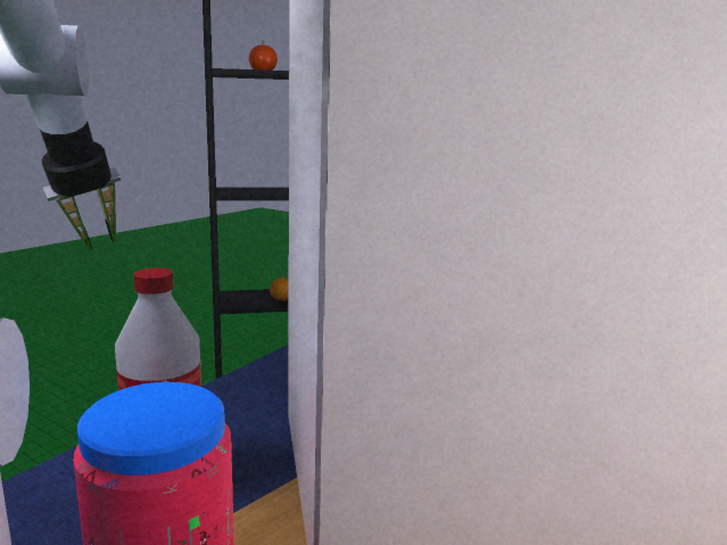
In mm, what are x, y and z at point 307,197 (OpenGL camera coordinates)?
(-39, 51, -387)

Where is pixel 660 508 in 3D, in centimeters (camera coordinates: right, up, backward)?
(21.8, -17.4, -43.5)

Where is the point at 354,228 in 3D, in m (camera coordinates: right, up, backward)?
(-0.006, 0.026, -0.329)

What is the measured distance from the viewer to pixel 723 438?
0.43 m

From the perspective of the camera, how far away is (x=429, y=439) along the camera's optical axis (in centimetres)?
37.9

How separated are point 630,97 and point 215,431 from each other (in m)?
0.31

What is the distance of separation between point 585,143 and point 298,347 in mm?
267

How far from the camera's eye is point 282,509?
471 mm

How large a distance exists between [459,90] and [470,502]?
0.27 metres

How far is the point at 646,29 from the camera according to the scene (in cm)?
33.2

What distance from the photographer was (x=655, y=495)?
0.43 m

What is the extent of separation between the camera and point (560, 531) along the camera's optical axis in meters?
0.42

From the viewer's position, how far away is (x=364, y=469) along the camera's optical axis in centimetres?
37.5

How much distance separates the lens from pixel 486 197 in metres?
0.34

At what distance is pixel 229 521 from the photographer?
339 mm

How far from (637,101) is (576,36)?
5.5 centimetres

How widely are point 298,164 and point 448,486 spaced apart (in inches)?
10.32
